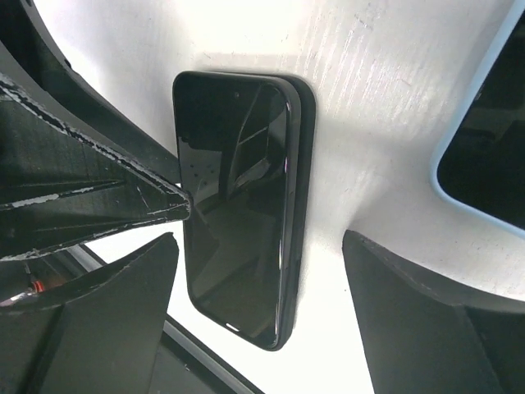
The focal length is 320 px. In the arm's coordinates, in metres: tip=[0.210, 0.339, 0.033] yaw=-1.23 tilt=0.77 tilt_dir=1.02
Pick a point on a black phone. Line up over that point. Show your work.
Black phone: at (238, 122)
Spot straight below the gripper: (268, 233)
Gap right in the image ≈ -0.013 m
Gap up in the image ≈ 0.052 m
Image right, in the arm's axes = (cos(yaw), sin(yaw)) = (cos(-1.23), sin(-1.23)) = (0.334, -0.942)
Image up, in the arm's axes = (-sin(yaw), cos(yaw)) = (0.942, 0.334)
Move = gap right × image right + gap up × image up = -0.013 × (0.334, -0.942) + 0.052 × (0.942, 0.334) = (0.045, 0.030) m
New position = tip + move = (0.210, 0.339) + (0.045, 0.030) = (0.255, 0.369) m
Length of the move = √(0.045² + 0.030²) = 0.054 m
Lined up before moving (within 0.02 m)? 0.054 ≥ 0.02, so no
